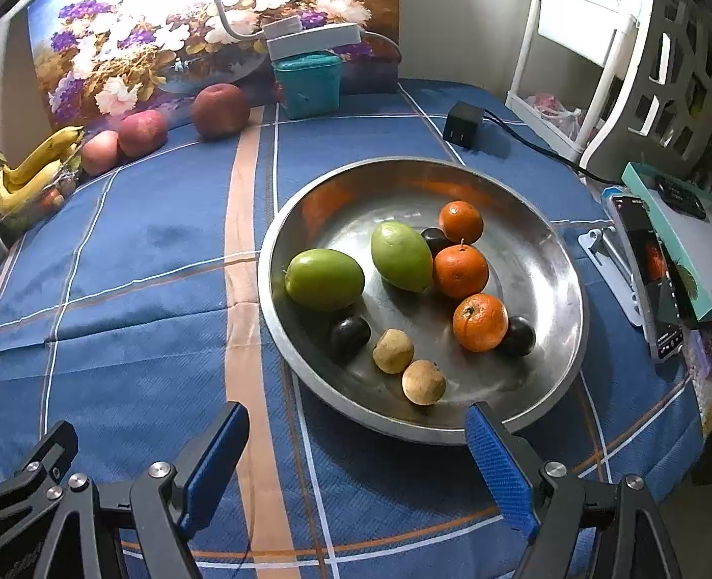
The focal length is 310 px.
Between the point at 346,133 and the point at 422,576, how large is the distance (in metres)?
0.415

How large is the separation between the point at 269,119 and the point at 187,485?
433 mm

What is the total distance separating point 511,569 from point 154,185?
1.562ft

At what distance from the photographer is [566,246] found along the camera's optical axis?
21.1 cm

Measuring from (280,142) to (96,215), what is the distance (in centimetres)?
24.8

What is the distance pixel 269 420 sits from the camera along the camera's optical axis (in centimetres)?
17.0

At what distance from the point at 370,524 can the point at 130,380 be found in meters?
0.189

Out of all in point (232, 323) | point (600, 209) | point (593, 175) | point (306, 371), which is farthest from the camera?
point (593, 175)

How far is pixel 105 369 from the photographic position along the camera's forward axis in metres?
0.181

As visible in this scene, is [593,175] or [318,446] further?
[593,175]

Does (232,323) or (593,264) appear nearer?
(232,323)

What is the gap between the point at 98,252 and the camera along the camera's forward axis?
247mm

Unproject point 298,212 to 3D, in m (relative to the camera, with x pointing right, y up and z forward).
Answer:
(-0.042, 0.058, 0.227)

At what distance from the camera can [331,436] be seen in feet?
0.544

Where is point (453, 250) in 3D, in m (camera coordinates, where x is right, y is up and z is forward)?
(0.065, 0.027, 0.202)

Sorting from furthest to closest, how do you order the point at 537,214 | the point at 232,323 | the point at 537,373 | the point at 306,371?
the point at 537,214 → the point at 232,323 → the point at 537,373 → the point at 306,371

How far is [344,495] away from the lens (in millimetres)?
146

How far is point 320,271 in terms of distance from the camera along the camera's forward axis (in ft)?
0.619

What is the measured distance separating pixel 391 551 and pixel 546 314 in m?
0.194

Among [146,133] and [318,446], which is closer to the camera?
[318,446]

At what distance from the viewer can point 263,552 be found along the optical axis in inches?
4.85

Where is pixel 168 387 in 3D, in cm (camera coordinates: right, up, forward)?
(-12.7, -6.3, 17.7)

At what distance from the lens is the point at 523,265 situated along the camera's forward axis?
0.236 metres
